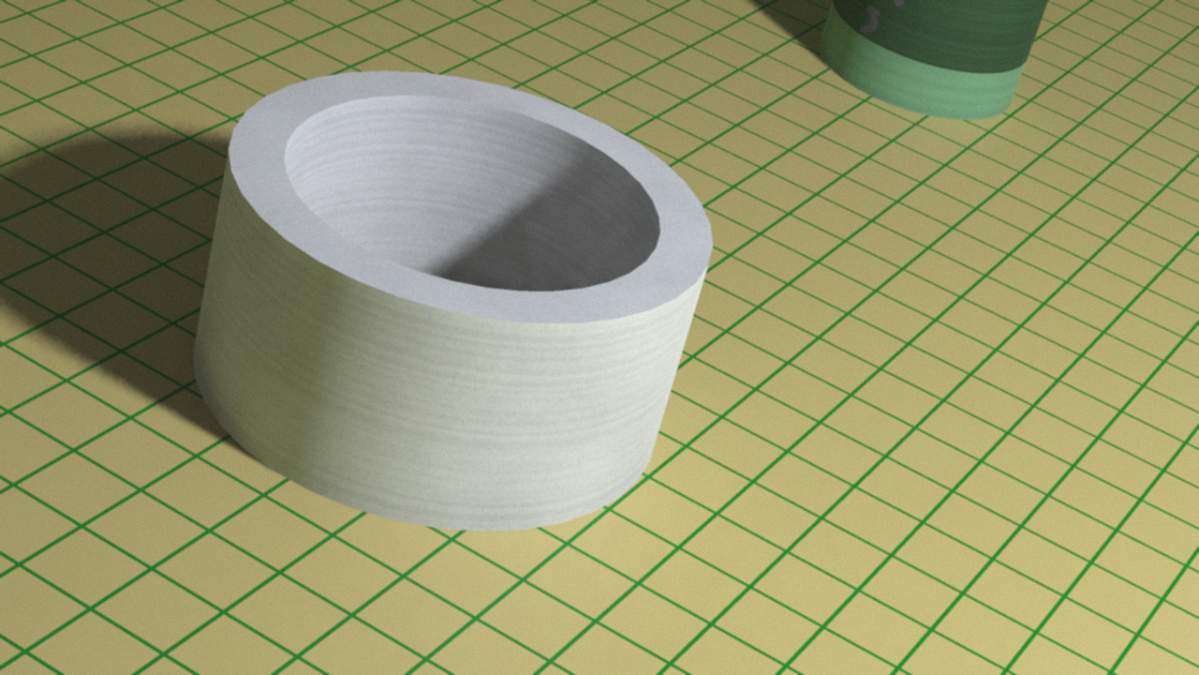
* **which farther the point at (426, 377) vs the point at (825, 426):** The point at (825, 426).
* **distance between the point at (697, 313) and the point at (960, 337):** 6.7 centimetres.
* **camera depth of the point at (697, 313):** 54.8 centimetres.
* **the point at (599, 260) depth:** 50.5 centimetres.
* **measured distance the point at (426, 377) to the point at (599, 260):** 7.9 centimetres.
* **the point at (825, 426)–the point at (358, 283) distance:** 13.2 centimetres.
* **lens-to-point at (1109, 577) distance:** 49.5 centimetres.
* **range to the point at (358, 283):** 43.1 centimetres.
